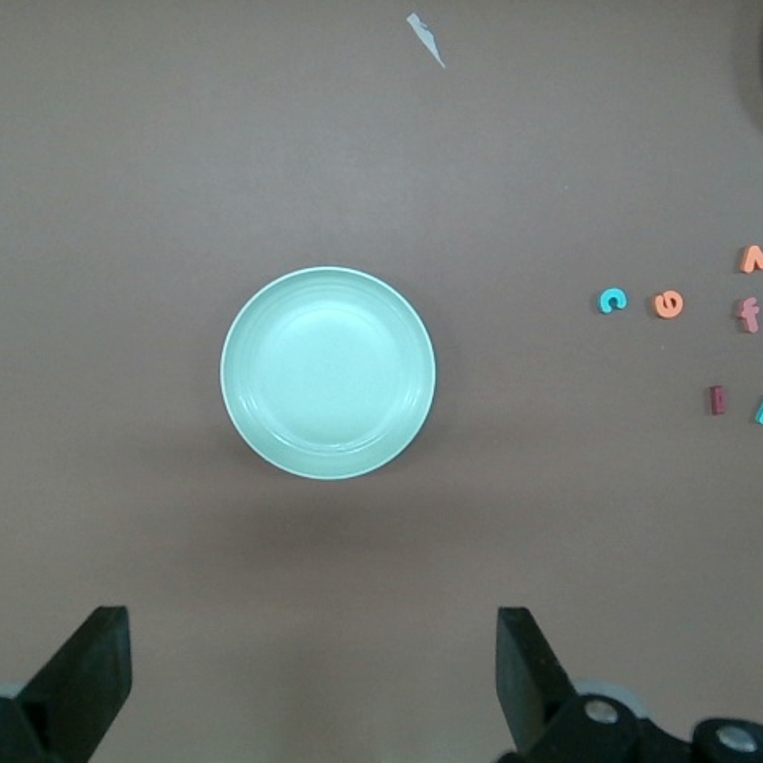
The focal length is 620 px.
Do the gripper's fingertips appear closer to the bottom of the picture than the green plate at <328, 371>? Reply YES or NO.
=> YES.
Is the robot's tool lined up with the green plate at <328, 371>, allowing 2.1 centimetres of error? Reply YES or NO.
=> NO.
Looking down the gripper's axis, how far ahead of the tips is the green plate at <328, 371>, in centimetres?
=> 43.2 centimetres.
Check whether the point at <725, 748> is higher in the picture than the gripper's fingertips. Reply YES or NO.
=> NO.
